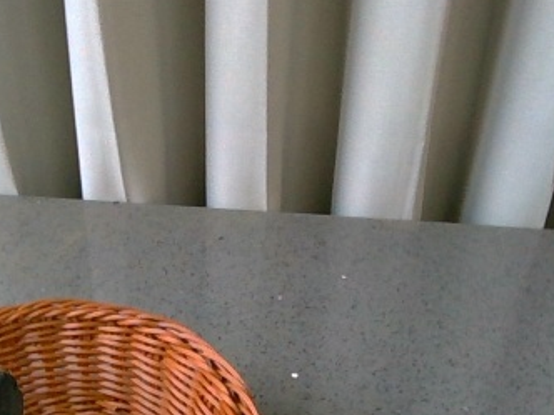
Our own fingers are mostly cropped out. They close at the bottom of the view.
### Is the apple basket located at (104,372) on the left or right of the gripper as seen in the photo?
Left.

### How far in the gripper's pointing direction does the apple basket lie beyond the fingertips?
24.2 cm.

